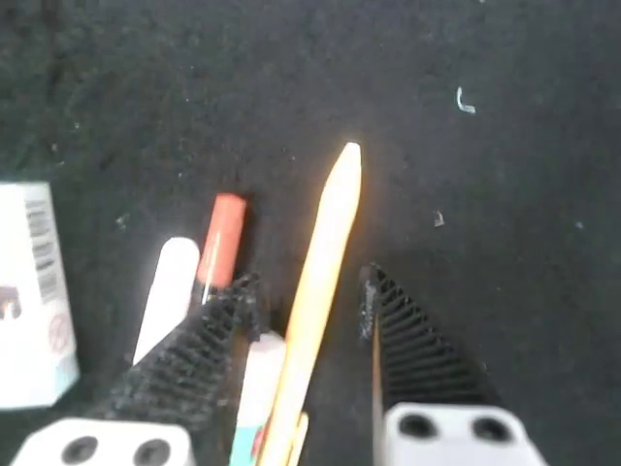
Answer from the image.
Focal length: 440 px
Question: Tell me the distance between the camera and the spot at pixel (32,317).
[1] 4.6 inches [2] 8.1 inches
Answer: [1]

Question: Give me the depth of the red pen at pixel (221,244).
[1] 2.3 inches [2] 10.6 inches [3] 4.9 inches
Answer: [3]

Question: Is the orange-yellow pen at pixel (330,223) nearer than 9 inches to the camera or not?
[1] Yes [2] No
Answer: [1]

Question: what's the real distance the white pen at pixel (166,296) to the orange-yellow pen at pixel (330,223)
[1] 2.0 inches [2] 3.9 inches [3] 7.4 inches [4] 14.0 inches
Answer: [1]

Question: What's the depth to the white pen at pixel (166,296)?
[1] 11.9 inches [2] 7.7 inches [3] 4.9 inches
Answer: [3]

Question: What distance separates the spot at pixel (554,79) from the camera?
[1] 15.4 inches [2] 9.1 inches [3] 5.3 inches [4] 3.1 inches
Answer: [3]

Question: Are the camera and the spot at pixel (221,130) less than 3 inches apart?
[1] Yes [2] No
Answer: [2]

